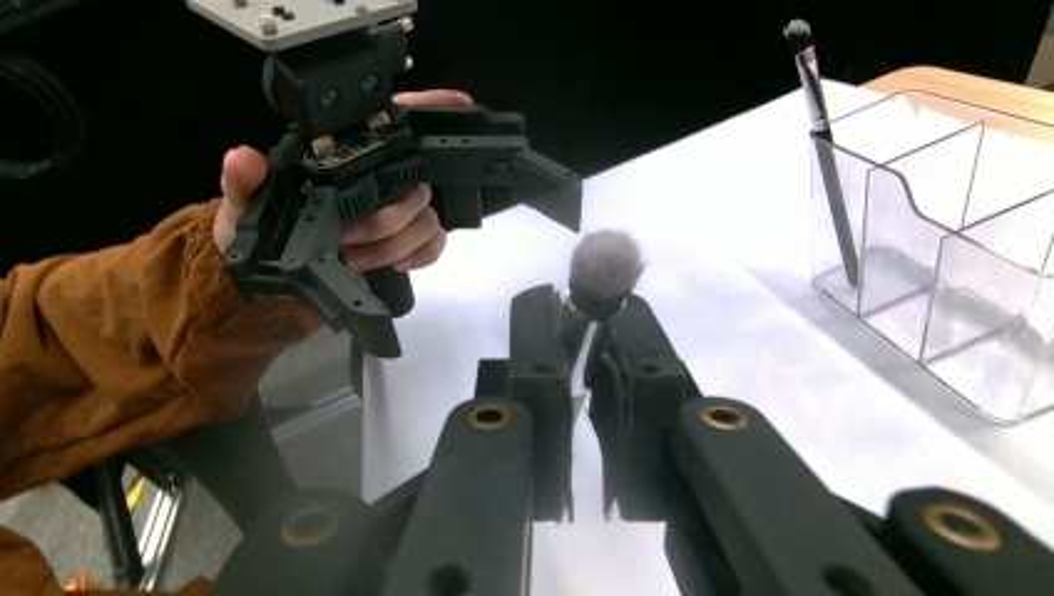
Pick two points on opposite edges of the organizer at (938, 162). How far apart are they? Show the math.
Actual span ≈ 13.6 cm
Edge pixels: (933, 95), (933, 373)
Span in pixels = 373 - 95 = 278 px
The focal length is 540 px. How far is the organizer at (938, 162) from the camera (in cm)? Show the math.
Distance from the camera = focal length * actual span / span in pixels = 540 * 13.6 / 278 = 26.4 cm
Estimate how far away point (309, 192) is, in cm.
22.2
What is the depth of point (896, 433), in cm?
24.6
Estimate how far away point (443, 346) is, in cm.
40.2
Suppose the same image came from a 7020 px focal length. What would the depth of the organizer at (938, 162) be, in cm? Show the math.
Distance from the camera = focal length * actual span / span in pixels = 7020 * 13.6 / 278 = 343.4 cm
